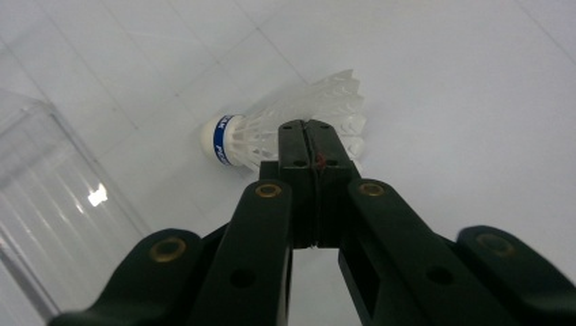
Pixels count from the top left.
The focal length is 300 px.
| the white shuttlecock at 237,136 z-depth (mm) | 150 |
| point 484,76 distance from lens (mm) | 164 |
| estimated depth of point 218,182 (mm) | 166 |
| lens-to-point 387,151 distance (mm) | 164 |
